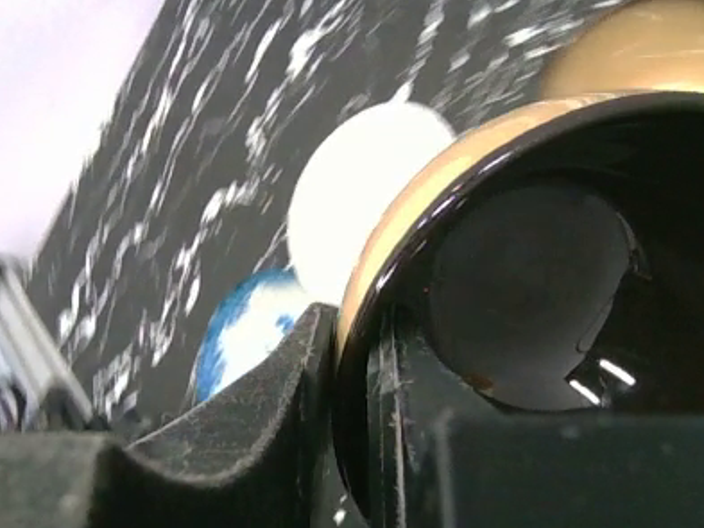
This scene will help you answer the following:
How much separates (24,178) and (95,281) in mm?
194

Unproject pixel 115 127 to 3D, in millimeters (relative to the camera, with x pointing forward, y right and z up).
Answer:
(744, -246, 142)

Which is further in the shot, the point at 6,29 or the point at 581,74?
the point at 6,29

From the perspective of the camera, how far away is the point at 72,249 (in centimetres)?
73.5

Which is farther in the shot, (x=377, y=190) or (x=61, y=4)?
(x=61, y=4)

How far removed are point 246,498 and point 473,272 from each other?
0.420ft

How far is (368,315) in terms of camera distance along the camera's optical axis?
0.396 ft

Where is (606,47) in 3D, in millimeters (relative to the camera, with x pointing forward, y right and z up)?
(342, 128, 109)

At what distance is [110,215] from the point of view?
704mm

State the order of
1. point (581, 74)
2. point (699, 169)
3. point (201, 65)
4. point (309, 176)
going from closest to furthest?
point (699, 169), point (581, 74), point (309, 176), point (201, 65)

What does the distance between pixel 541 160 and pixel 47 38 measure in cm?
70.8

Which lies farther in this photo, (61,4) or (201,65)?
(61,4)

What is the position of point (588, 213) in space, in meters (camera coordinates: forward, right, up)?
(0.173, 0.059, 0.013)

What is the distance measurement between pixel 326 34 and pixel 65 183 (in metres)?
0.381

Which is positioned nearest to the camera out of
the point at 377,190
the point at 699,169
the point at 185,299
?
the point at 699,169

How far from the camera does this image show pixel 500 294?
0.594 feet

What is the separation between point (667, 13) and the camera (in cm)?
32.1

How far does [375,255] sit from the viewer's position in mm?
129

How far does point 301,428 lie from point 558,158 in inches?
3.85

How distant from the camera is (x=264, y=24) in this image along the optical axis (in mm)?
620

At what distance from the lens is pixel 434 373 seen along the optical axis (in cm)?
10.0

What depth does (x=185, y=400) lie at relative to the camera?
0.557 meters

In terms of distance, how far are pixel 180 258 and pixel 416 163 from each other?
0.296 m
